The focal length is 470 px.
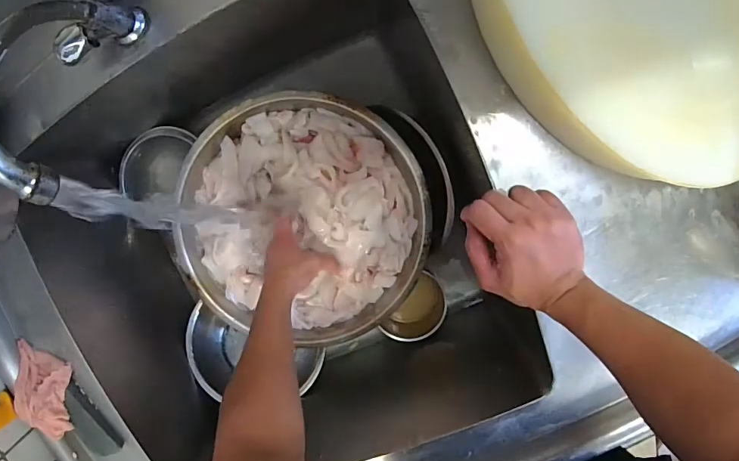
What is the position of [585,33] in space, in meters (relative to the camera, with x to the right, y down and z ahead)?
(0.177, -0.166, 0.329)

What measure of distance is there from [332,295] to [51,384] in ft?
1.372

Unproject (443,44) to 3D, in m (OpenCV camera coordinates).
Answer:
(0.071, -0.176, 0.408)

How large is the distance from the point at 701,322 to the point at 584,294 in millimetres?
224

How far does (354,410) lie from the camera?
61.8cm

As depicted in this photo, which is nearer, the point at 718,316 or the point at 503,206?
the point at 503,206

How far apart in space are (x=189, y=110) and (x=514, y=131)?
527 millimetres

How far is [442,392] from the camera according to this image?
61.2 centimetres

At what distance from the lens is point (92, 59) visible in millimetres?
402

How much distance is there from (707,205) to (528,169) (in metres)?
0.229

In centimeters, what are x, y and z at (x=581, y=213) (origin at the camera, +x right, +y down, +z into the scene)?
(21.3, -2.2, 43.3)

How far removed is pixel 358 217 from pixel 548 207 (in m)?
0.315

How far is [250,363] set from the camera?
1.579ft

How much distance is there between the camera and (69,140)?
24.23 inches

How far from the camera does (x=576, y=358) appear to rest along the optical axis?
46.6cm

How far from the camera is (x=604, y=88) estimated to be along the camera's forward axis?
1.101ft

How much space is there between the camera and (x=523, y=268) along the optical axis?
0.397 m

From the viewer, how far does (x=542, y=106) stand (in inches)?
14.71

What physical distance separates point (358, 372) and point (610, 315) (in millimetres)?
486
